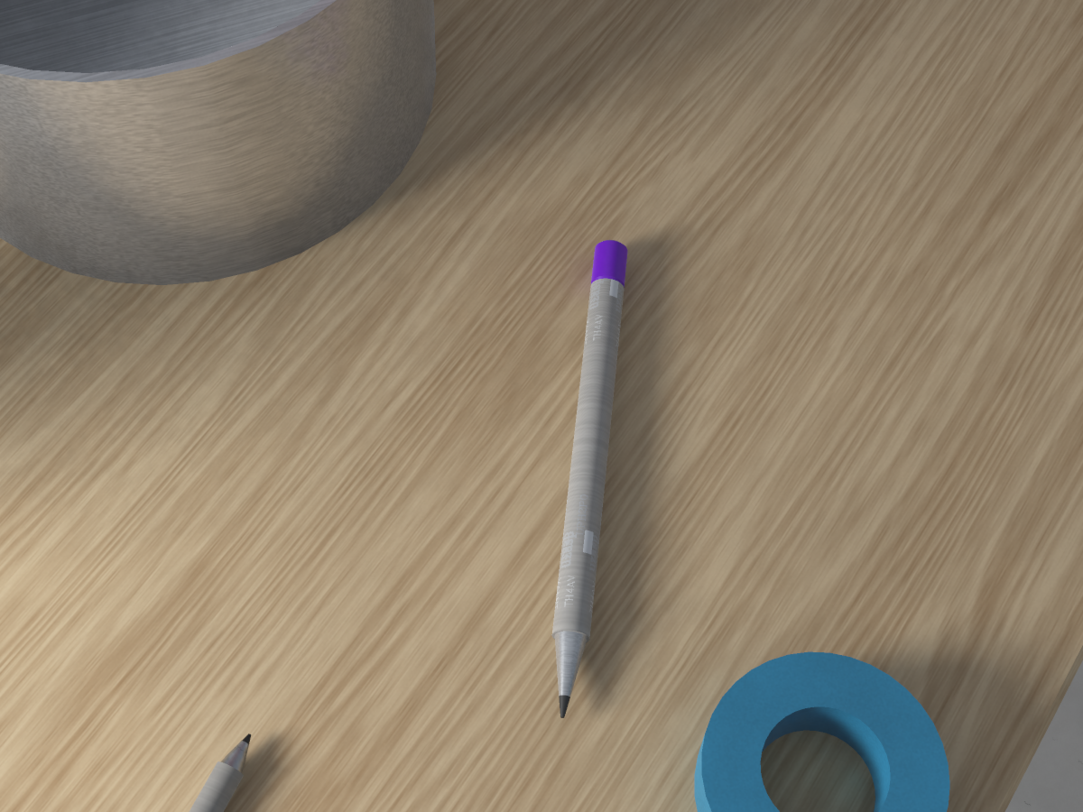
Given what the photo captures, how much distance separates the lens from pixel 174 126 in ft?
1.360

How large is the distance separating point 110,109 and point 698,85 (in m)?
0.202

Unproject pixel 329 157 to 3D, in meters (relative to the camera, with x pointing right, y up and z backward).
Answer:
(-0.062, 0.072, -0.457)

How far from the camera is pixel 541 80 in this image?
520 millimetres

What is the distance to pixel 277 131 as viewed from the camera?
0.432m

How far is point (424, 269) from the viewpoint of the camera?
48.3 cm

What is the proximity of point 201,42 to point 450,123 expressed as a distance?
0.089 meters

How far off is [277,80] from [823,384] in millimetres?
179

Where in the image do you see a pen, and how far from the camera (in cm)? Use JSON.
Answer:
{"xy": [588, 465], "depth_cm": 43.8}

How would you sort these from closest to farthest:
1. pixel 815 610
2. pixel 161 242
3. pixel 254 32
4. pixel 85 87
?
pixel 85 87 → pixel 815 610 → pixel 161 242 → pixel 254 32

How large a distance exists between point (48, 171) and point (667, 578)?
0.204 m

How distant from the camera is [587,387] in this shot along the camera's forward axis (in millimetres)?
452

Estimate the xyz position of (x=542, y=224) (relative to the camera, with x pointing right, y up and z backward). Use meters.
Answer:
(0.000, 0.057, -0.491)

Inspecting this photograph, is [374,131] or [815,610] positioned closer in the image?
[815,610]

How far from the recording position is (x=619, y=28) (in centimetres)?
53.2

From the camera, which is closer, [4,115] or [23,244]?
[4,115]

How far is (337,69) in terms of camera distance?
0.431m

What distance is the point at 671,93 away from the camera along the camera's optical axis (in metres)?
0.518
